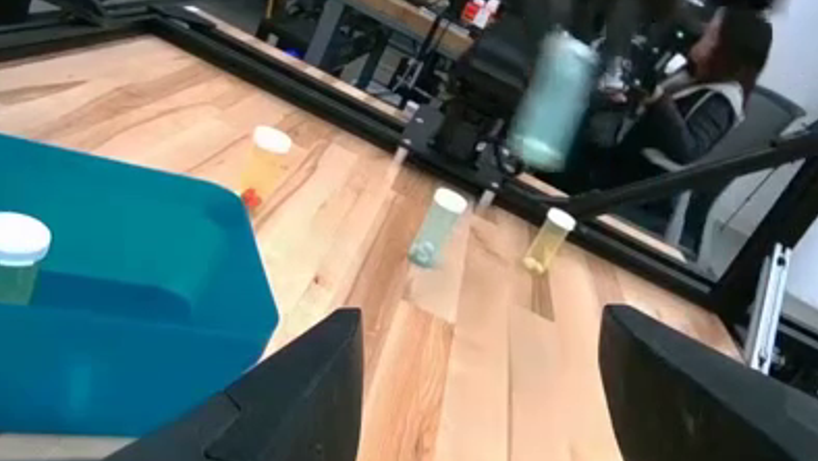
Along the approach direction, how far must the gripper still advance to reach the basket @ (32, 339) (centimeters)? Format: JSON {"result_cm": 11.7}
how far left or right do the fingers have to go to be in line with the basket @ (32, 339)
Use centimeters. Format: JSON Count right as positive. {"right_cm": -15.5}
